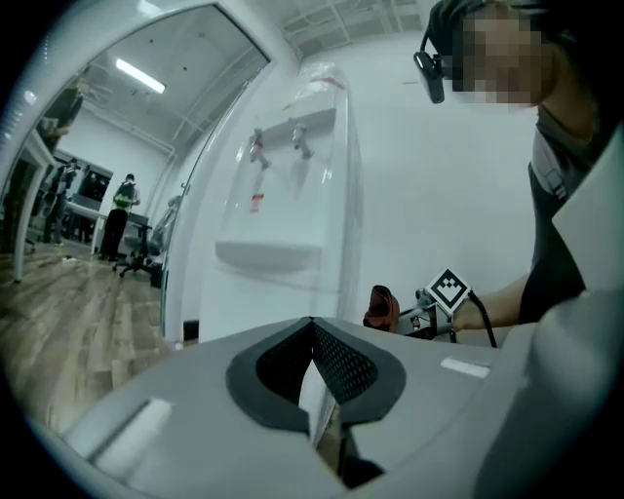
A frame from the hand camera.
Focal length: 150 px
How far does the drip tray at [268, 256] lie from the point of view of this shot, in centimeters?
Its depth is about 20.4 centimeters.

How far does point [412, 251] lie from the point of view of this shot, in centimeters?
Its depth is about 37.8 centimeters.

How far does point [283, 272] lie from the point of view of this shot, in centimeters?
Its depth is about 20.7 centimeters.

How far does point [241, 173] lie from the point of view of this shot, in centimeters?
Its depth is about 32.4 centimeters.

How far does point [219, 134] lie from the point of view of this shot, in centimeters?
Its depth is about 63.6 centimeters.

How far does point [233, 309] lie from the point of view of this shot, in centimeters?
Its depth is about 23.1 centimeters.

